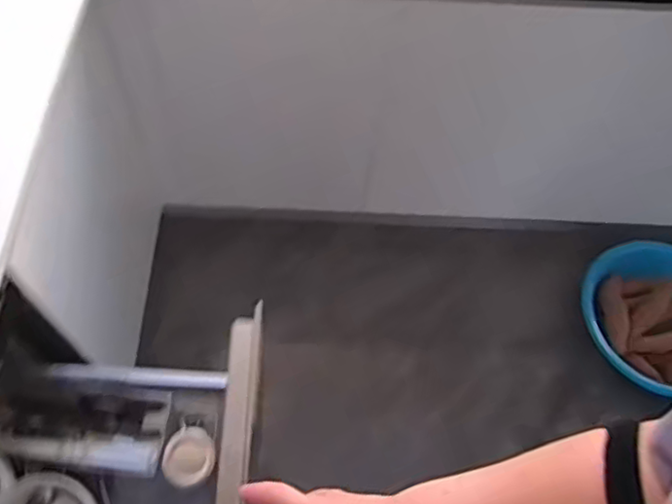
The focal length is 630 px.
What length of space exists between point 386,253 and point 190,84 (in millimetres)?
621

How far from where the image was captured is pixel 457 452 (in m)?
1.510

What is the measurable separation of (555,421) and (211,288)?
781 mm

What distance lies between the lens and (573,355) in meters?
1.510

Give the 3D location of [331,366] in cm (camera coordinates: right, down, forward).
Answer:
(-1.5, 26.7, 150.5)

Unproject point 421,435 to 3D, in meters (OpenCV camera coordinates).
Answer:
(0.197, 0.427, 1.521)

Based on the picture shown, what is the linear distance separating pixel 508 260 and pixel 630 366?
33.4 cm

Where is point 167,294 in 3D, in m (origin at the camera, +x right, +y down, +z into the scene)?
(-0.373, 0.092, 1.376)

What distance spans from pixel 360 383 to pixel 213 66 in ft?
2.634

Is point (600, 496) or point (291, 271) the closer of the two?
point (600, 496)

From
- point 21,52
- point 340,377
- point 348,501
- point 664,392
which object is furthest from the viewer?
point 340,377

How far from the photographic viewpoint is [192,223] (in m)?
1.375

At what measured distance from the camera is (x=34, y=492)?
2.570 ft

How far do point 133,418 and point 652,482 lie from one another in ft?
2.257

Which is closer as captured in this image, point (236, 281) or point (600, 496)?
point (600, 496)

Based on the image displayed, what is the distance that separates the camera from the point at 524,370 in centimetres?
153.3

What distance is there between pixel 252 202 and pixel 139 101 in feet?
1.228

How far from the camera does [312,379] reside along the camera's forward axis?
149.1 cm

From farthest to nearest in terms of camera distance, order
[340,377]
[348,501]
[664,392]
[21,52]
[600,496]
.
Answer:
1. [340,377]
2. [664,392]
3. [21,52]
4. [348,501]
5. [600,496]

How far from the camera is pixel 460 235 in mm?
1510

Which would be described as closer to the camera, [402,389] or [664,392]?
[664,392]

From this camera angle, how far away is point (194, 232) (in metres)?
1.378

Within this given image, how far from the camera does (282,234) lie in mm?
1445
